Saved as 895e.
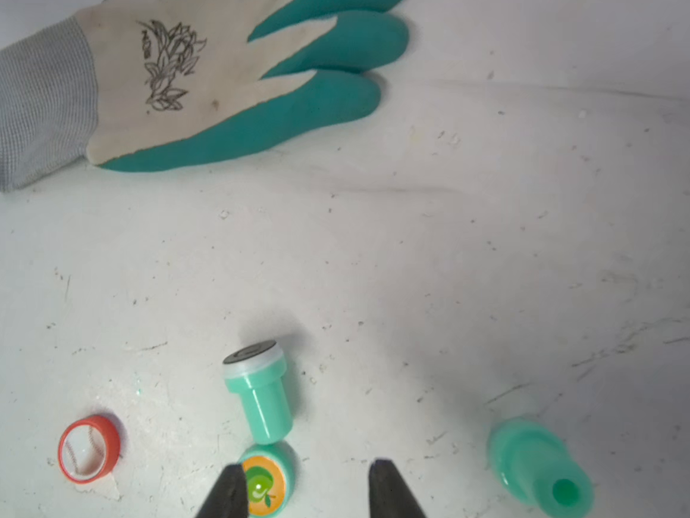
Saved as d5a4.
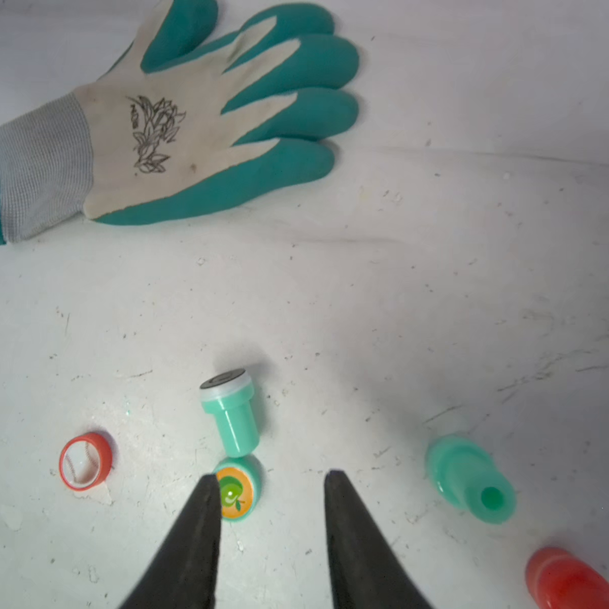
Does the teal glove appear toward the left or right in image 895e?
left
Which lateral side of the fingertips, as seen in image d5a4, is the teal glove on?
left
